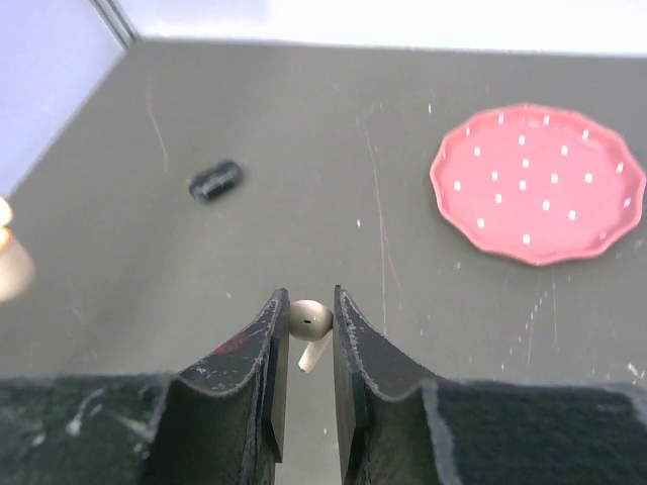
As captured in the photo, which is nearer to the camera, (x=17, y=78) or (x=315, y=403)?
(x=315, y=403)

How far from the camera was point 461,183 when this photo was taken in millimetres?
423

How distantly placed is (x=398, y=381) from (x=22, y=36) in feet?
2.576

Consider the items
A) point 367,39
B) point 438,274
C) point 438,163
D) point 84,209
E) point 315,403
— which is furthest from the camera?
point 367,39

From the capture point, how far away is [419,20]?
1.825ft

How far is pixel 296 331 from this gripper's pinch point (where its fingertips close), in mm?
14

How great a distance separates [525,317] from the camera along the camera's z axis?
352mm

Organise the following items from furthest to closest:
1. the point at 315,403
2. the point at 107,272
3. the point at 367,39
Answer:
the point at 367,39 > the point at 107,272 > the point at 315,403

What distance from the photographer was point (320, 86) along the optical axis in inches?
22.03

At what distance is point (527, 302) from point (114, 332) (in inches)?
16.51

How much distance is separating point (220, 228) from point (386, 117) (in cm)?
25.0

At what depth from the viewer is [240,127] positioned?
21.65 inches

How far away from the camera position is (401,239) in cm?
41.4

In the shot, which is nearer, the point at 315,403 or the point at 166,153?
the point at 315,403

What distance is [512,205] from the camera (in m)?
0.399

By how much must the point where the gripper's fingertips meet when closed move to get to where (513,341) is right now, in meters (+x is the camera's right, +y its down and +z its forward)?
(0.170, 0.063, 0.195)

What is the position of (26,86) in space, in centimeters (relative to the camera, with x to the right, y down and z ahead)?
(-46.5, -25.0, 61.4)

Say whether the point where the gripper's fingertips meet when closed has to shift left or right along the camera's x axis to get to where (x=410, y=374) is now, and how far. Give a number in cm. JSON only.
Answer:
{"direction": "right", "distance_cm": 2.0}

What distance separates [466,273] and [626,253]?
0.144 m

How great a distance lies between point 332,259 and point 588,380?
0.249 meters

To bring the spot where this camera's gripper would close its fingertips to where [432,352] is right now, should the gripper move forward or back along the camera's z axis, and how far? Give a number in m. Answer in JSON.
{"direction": "forward", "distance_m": 0.204}

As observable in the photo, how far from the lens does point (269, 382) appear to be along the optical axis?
0.070 metres

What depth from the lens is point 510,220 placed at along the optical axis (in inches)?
15.39

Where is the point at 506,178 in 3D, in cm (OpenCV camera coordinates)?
(19.3, -7.1, 41.5)

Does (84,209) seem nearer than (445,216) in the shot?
No

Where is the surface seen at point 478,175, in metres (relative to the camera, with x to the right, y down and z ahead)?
(0.167, -0.076, 0.424)

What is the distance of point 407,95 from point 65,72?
577 mm
